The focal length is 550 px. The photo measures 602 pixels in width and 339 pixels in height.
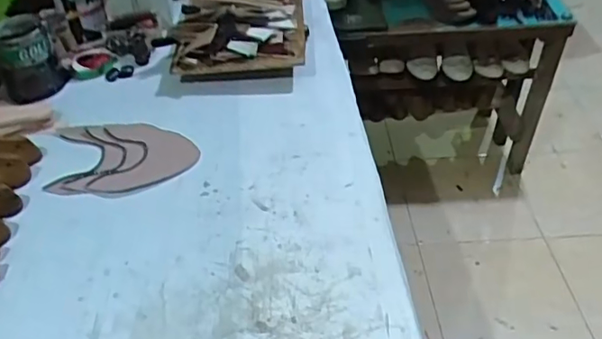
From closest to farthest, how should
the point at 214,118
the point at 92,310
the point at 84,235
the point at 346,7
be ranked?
the point at 92,310 → the point at 84,235 → the point at 214,118 → the point at 346,7

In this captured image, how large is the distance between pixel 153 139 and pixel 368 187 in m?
0.392

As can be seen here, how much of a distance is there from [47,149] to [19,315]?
34.3cm

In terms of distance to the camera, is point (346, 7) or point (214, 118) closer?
point (214, 118)

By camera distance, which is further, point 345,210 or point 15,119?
point 15,119

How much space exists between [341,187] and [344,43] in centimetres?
82.1

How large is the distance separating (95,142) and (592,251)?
151.1 centimetres

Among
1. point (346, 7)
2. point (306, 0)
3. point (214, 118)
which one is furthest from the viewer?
point (346, 7)

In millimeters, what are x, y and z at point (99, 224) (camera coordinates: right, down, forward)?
(-300, 81, 824)

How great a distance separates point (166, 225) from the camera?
2.674 ft

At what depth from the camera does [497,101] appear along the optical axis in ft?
6.433

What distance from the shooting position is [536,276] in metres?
1.662

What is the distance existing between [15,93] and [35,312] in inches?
21.66

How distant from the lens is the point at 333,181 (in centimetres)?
89.0

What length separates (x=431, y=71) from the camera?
1.797 meters

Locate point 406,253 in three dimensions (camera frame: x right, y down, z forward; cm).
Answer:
(33.2, 26.4, 173.9)

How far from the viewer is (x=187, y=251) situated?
79.5 centimetres

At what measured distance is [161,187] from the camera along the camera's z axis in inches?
34.48

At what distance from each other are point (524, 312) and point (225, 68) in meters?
1.089

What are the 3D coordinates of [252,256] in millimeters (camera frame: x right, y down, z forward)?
(-67, 121, 771)

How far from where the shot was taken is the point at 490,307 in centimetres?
157.4

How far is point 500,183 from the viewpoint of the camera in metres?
1.990
